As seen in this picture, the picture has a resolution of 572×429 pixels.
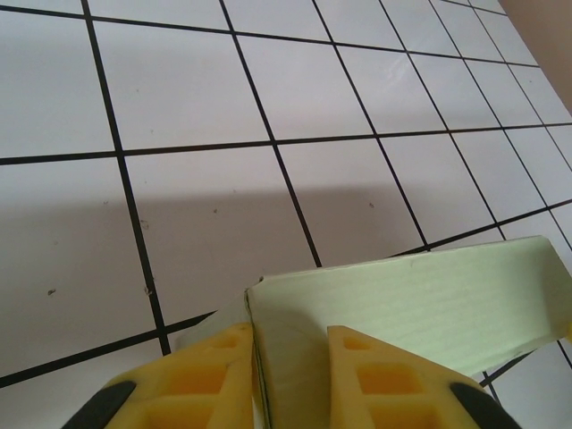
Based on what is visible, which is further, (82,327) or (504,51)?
(504,51)

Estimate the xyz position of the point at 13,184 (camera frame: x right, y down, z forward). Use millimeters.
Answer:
(-131, -15, 169)

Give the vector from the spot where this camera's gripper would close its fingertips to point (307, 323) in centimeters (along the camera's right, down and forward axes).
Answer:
(0.5, -0.6, 0.0)

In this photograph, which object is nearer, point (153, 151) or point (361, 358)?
point (361, 358)

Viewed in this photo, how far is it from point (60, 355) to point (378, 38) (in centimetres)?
37.3

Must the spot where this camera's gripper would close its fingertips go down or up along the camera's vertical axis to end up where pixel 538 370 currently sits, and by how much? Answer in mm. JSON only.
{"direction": "down", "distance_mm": 84}

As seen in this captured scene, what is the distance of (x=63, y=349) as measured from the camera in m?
0.15

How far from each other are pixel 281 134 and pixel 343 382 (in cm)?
20.8

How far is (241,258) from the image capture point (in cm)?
20.4

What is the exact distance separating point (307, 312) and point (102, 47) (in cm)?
21.6

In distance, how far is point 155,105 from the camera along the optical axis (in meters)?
0.22

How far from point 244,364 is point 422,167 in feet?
0.91

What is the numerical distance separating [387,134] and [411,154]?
0.03 meters

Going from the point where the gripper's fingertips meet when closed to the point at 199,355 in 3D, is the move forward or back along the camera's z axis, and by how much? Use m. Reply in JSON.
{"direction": "back", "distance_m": 0.019}

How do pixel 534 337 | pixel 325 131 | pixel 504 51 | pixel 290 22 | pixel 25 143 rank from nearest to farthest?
1. pixel 534 337
2. pixel 25 143
3. pixel 325 131
4. pixel 290 22
5. pixel 504 51

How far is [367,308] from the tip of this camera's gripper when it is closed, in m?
0.03

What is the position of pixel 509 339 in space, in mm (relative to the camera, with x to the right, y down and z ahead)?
(80, 44, 125)

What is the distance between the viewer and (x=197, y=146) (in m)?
0.22

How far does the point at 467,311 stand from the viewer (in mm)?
121

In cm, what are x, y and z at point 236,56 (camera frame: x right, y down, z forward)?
(-3.6, -12.0, 26.4)

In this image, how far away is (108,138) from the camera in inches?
7.80

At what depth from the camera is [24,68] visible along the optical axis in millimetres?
193

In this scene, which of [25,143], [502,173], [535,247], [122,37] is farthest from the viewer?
[502,173]

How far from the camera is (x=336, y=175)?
0.855 feet

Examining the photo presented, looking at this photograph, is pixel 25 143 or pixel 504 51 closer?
pixel 25 143

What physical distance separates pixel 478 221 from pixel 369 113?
13.6 cm

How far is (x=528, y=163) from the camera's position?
39.3cm
